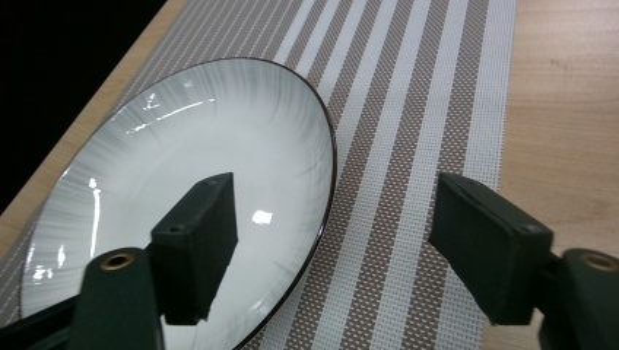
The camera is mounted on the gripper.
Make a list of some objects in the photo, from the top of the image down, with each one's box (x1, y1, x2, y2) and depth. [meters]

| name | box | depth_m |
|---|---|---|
| striped woven placemat | [0, 0, 515, 349] | 0.176 |
| white plate | [22, 58, 336, 349] | 0.193 |

